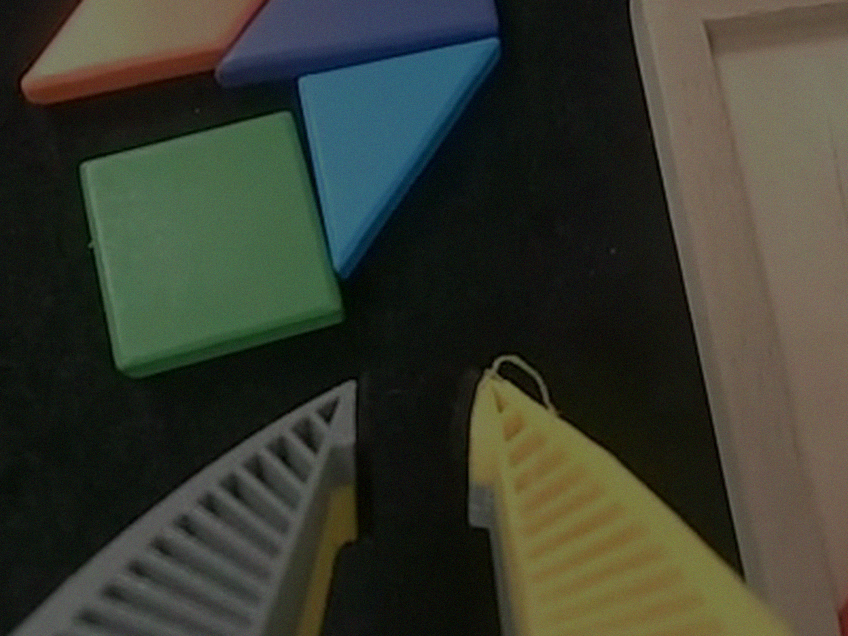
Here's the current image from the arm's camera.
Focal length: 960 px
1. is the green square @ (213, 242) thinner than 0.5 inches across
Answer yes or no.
No
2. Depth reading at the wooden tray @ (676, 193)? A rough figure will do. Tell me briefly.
The wooden tray @ (676, 193) sits about 6 inches away.
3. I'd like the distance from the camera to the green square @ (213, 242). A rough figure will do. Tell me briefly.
That's 6 inches.
